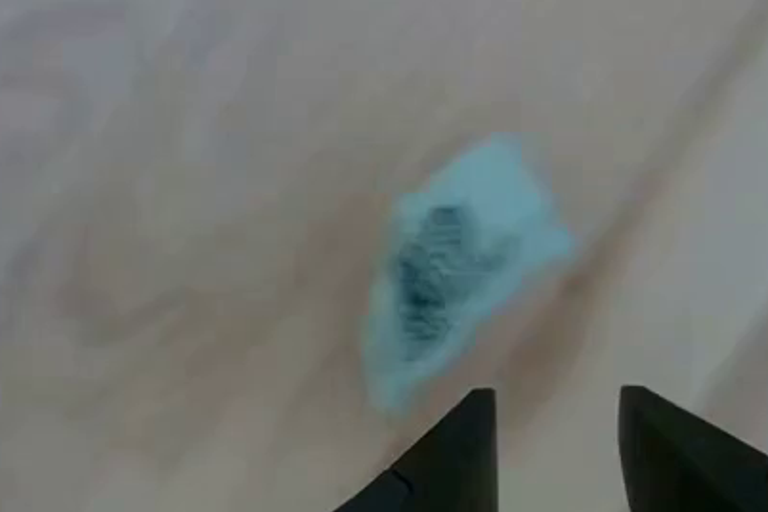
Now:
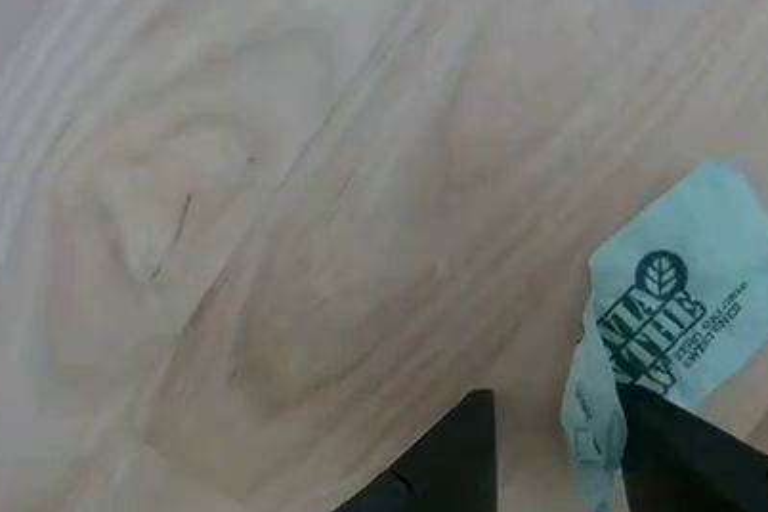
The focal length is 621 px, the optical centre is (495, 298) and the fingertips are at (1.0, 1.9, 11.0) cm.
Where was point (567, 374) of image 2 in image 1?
[365, 308]
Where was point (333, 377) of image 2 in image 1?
[163, 308]
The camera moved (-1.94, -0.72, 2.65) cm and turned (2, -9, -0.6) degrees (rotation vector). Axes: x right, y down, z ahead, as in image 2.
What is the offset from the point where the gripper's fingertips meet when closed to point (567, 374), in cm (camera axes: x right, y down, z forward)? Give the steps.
In image 1: (365, 308)
Lens distortion: small
With the camera's turn undone = (365, 308) rotated by (-2, 9, 0.6) degrees = (464, 328)
Disparity in x = 464 - 567 = -103 px
Pixels from centre = 464 - 495 = -31 px
Depth = (focal length × move right - pixels from centre × move ahead) / disparity = (621 × (-1.94) - (-31) × 2.65) / (-103) = (-1204.74 - (-82.15)) / (-103) = -1122.59 / (-103) = 10.9 cm
Right of the camera = (x - centre x) × depth / focal length = (567 - 495) × 10.9 / 621 = 1.3 cm
Down from the camera = (y - centre y) × depth / focal length = (374 - 298) × 10.9 / 621 = 1.3 cm
From the fingertips = (right, down, depth) - fingertips = (1.3, 1.3, 10.9) - (1.0, 1.9, 11.0) = (0.3, -0.6, -0.1) cm
Is that point where the fingertips would close? yes
